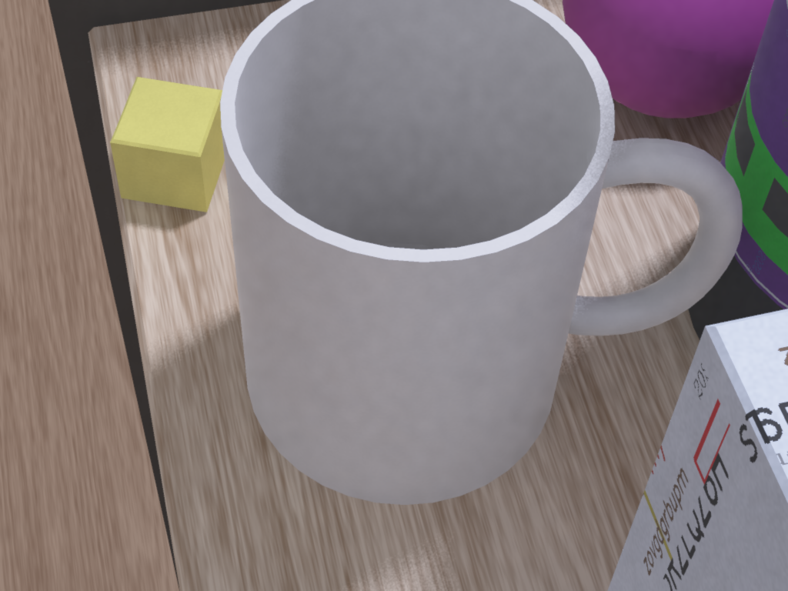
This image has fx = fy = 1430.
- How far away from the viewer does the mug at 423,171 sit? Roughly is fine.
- About 37 cm from the camera.
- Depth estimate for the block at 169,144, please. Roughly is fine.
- Close to 39 cm.
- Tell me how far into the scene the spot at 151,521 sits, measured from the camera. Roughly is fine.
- It's about 113 cm away.
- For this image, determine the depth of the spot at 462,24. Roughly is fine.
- Estimated at 33 cm.
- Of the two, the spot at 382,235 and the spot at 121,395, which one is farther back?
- The spot at 121,395, I'd say.
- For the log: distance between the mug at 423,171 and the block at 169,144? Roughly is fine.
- I'd say 7 cm.
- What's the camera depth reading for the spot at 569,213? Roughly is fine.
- Maybe 28 cm.
